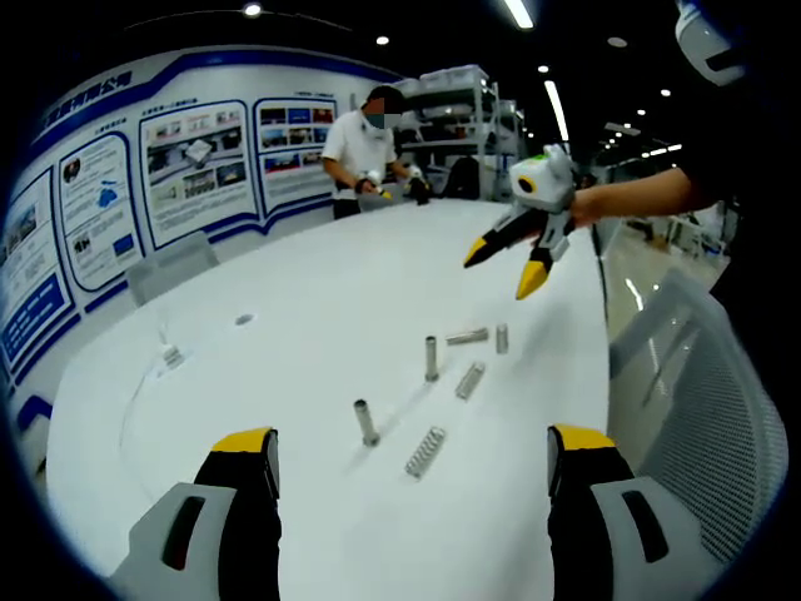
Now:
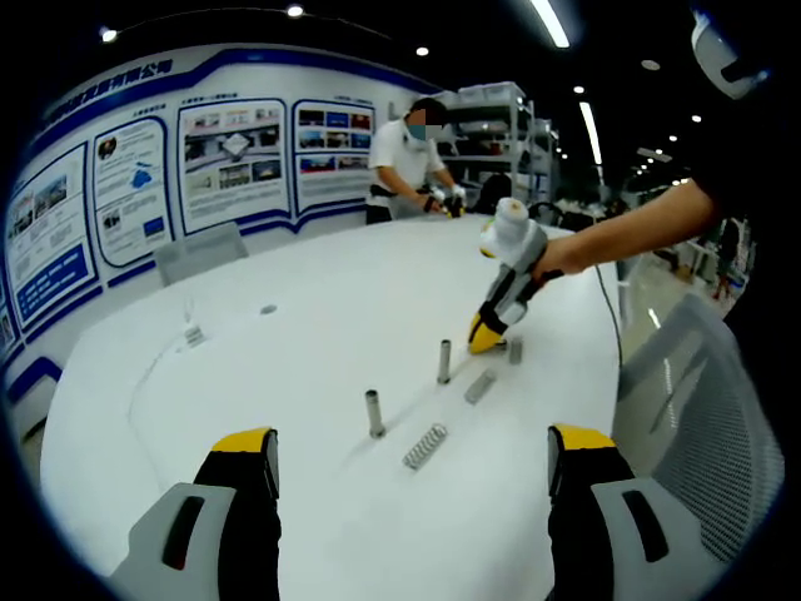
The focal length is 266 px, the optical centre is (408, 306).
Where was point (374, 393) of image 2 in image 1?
[363, 403]
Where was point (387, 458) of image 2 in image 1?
[385, 466]
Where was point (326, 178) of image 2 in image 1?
[291, 176]
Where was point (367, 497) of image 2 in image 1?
[371, 510]
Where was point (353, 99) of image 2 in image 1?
[314, 94]
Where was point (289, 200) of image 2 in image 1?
[256, 202]
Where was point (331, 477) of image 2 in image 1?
[331, 493]
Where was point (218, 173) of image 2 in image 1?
[183, 182]
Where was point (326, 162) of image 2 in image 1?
[290, 159]
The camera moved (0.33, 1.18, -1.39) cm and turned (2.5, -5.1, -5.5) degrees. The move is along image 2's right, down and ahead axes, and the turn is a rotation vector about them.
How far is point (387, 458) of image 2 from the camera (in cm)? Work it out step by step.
Match in image 1: (385, 466)
Lens distortion: too large to triangulate
Depth: about 22.1 cm
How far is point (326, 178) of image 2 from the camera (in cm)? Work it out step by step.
Match in image 1: (291, 176)
Lens distortion: too large to triangulate
Depth: about 220.8 cm
